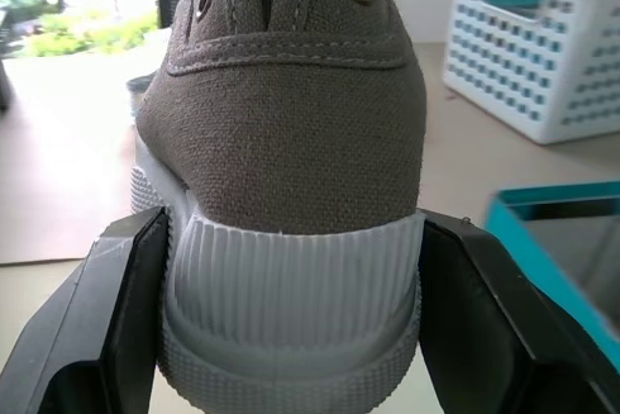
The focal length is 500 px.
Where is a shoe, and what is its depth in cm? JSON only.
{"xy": [282, 110], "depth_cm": 7.1}
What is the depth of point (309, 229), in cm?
7.2
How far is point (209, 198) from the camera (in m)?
0.076
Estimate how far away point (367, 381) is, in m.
0.077
